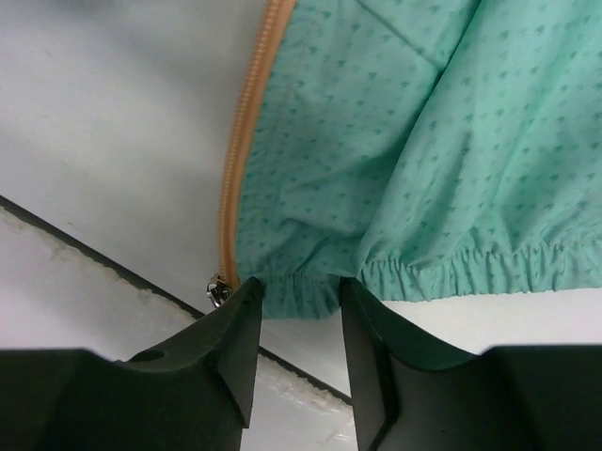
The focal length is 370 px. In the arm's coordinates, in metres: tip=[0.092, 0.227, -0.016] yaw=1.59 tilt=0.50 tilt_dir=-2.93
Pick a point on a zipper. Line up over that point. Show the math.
Zipper: at (280, 18)
Spot straight below the gripper: (300, 286)
Gap right in the image ≈ -0.004 m
Gap up in the image ≈ 0.095 m
Image right, in the arm's axes = (cos(yaw), sin(yaw)) = (cos(1.59), sin(1.59)) = (-0.019, 1.000)
Image up, in the arm's axes = (-sin(yaw), cos(yaw)) = (-1.000, -0.019)
Move = gap right × image right + gap up × image up = -0.004 × (-0.019, 1.000) + 0.095 × (-1.000, -0.019) = (-0.095, -0.006) m
Target = tip + move = (0.092, 0.227) + (-0.095, -0.006) = (-0.003, 0.221) m
Distance to move = √((-0.095)² + (-0.006)²) = 0.095 m
Lined up to begin with (within 0.02 m)? 0.095 ≥ 0.02, so no
